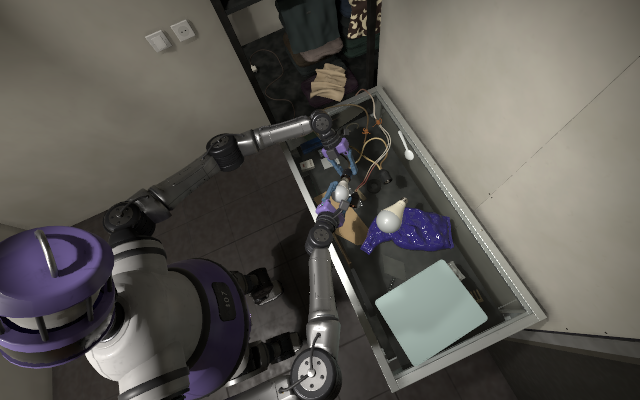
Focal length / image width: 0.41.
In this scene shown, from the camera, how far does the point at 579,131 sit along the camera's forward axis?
20.22 inches

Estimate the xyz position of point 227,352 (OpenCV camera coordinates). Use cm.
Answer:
(-26.0, 42.8, 78.9)

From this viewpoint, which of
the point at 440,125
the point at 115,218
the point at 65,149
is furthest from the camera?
the point at 65,149

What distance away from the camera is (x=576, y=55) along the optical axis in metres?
0.465

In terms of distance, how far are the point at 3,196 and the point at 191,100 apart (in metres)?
1.345

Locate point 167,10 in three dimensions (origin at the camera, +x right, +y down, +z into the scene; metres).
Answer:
(-0.702, -0.873, 1.294)

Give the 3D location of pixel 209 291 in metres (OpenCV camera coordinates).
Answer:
(-0.310, 0.257, 0.788)

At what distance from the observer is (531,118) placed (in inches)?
23.55

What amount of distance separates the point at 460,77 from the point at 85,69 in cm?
166.0

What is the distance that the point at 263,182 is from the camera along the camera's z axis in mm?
2156

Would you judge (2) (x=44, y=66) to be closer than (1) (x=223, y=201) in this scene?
Yes

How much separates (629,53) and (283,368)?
186.7 centimetres

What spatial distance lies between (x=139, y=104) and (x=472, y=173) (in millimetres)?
1757

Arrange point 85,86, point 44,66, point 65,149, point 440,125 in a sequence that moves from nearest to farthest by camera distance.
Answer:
point 440,125 → point 44,66 → point 85,86 → point 65,149

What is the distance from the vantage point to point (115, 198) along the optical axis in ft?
7.210

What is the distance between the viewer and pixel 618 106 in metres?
0.440

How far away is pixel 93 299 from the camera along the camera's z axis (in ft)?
1.426

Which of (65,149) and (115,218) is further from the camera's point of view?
(65,149)

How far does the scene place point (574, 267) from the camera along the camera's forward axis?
0.663 meters

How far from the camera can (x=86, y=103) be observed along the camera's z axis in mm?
1499

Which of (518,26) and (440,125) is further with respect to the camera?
(440,125)

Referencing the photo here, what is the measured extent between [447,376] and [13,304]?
180.9cm

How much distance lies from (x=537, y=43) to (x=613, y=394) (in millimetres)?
968
